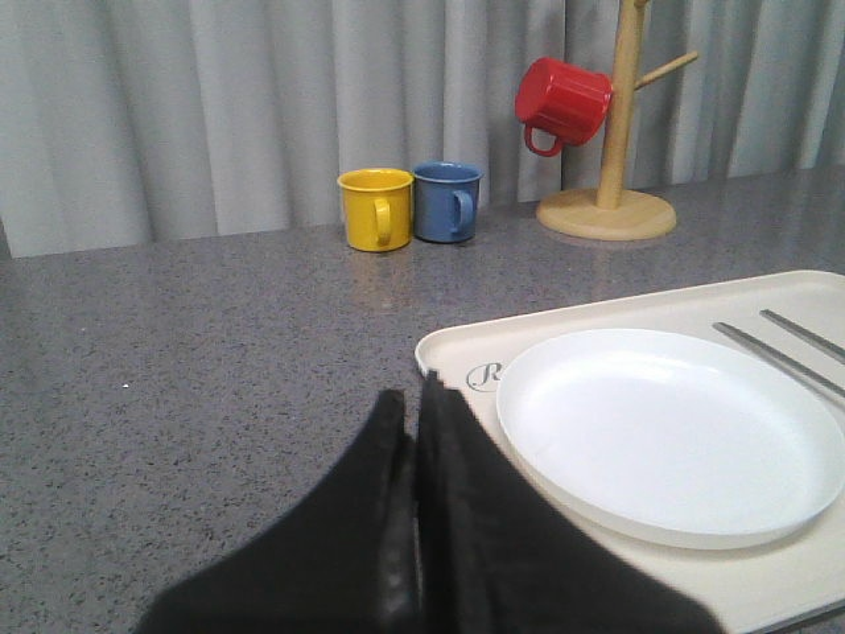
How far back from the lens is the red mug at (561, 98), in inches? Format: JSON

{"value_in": 24.4}

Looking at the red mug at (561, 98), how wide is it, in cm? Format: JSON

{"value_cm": 8.9}

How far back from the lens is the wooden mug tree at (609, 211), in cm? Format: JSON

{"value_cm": 71.1}

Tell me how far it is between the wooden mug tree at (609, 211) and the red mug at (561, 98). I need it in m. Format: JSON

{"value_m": 0.151}

